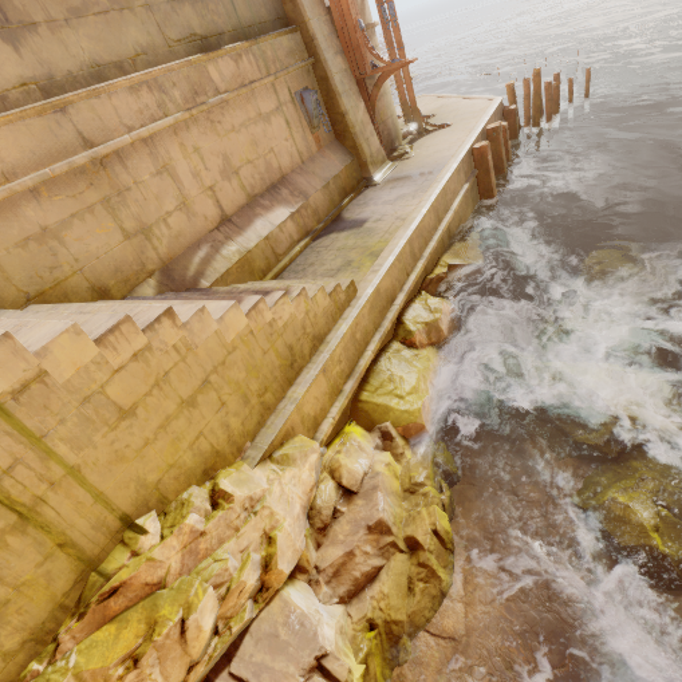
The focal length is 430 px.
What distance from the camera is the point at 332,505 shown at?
202 inches

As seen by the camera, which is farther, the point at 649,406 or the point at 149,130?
the point at 149,130

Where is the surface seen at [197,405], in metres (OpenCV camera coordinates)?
(-1.39, 0.61, 4.37)

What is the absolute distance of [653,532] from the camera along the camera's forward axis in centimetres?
435

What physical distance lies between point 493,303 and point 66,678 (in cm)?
866

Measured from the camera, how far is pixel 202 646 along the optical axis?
369 cm

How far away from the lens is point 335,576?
15.3 feet

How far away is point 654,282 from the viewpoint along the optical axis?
7.49 m

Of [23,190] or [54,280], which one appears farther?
[54,280]

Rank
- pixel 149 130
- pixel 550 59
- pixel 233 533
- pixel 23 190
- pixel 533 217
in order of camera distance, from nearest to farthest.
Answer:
1. pixel 233 533
2. pixel 23 190
3. pixel 149 130
4. pixel 533 217
5. pixel 550 59

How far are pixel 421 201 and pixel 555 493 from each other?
6092mm

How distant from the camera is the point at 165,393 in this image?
13.3 feet

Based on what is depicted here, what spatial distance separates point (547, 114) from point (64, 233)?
15.6 meters

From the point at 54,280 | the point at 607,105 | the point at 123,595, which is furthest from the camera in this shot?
the point at 607,105

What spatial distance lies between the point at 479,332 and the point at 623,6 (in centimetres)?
4689

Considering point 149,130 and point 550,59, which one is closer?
point 149,130

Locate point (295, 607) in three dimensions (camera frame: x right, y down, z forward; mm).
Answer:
(-402, 2454, 4233)

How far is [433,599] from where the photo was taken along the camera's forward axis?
4.55 m

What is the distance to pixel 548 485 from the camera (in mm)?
5317

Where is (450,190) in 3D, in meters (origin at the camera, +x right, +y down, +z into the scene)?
(2.62, -3.57, 9.72)

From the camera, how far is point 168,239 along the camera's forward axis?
22.7ft

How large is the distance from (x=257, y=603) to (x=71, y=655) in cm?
144

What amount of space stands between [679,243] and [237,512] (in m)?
10.2
